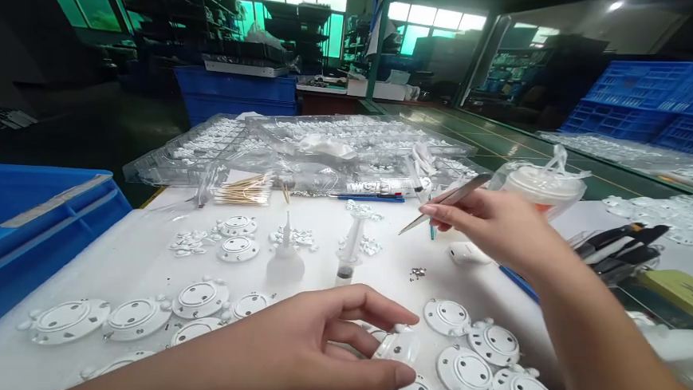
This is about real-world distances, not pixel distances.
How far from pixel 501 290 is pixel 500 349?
0.295ft

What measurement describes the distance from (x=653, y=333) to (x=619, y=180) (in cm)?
100.3

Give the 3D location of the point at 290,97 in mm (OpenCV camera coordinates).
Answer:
(-344, -781, 1670)

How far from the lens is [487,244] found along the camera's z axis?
0.594 ft

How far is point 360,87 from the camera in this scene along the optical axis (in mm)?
1726

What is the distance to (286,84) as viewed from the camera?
1.603m

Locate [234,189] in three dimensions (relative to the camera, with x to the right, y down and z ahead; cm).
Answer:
(-16.3, -0.8, 37.2)

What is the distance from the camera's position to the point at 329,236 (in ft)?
1.036

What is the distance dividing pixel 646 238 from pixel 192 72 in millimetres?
1970

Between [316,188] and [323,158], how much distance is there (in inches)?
3.90

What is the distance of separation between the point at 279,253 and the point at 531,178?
0.314 metres

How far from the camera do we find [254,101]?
1.632 meters

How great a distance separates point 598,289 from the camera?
149mm

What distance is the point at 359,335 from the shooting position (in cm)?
15.6

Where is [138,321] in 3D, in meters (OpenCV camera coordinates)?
(-0.159, 0.128, 0.179)

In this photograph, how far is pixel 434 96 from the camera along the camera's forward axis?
196.6 cm

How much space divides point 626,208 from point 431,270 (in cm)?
49.8

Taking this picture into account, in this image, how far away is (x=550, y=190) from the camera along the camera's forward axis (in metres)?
0.288
